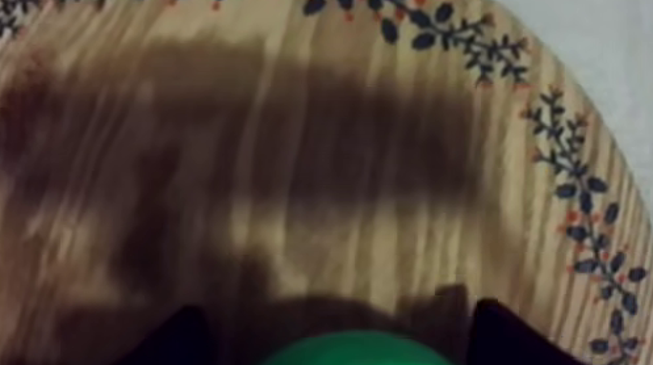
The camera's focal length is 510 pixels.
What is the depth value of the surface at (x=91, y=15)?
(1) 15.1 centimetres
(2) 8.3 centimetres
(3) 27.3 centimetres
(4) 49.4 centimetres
1
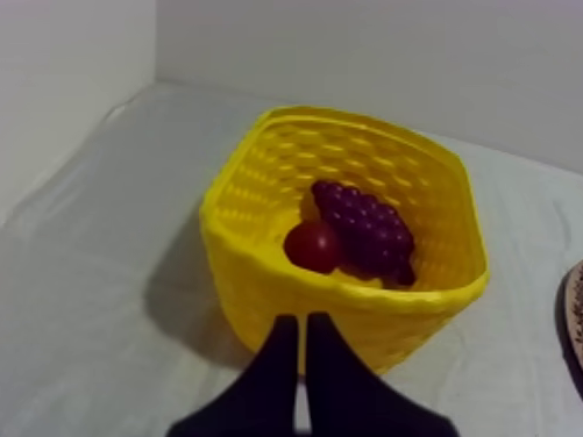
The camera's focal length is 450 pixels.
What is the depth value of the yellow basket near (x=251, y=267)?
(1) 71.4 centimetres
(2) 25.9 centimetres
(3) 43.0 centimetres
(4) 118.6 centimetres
2
